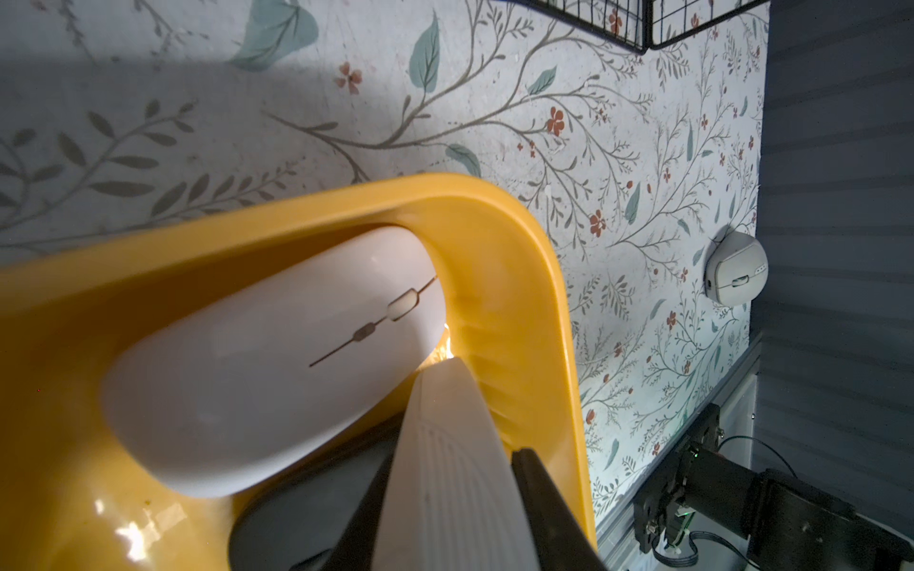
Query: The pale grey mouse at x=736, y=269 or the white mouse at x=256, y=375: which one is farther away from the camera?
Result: the pale grey mouse
